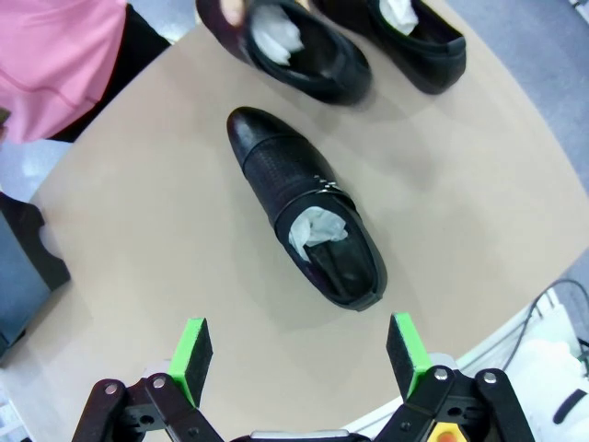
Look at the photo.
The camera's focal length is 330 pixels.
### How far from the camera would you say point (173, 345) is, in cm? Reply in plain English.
From where the picture was taken, point (173, 345) is about 43.7 cm away.

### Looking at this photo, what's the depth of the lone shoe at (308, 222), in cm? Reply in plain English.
Measured from the camera, the lone shoe at (308, 222) is 32.2 cm away.

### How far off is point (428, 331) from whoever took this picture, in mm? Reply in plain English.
Point (428, 331) appears at a camera distance of 376 mm.

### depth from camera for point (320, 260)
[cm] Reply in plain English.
Along the camera's viewing axis, point (320, 260) is 35.8 cm out.

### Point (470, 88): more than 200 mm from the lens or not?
yes

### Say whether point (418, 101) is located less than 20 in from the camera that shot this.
yes

